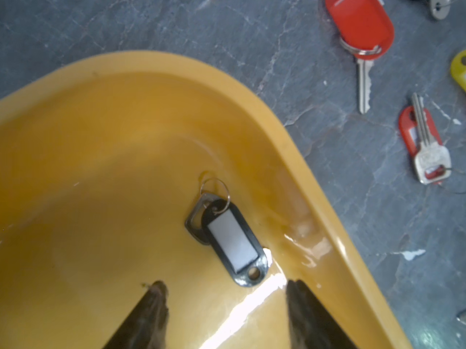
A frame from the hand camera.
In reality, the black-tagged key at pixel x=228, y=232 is 2 centimetres wide.
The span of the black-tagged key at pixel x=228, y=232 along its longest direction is 5 centimetres.
